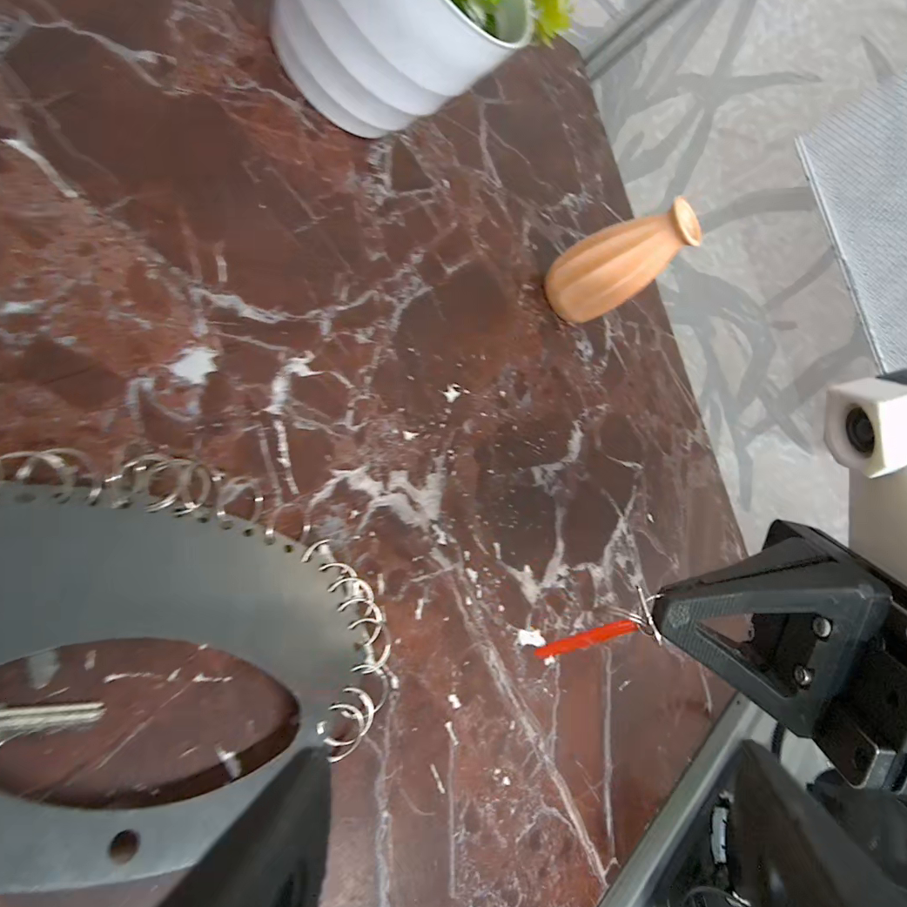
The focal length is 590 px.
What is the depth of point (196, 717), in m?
0.23
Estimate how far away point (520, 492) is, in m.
0.41
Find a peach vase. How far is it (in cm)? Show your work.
Position in the image: (623, 256)
Edge pixels: (550, 303), (695, 215)
Size in pixels = √((695 - 550)² + (303 - 215)²) = 170 px
Real size ≈ 13.1 cm
Depth = focal length · real size / size in pixels = 590 · 13.1 / 170 = 45.5 cm
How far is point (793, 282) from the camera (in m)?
0.68
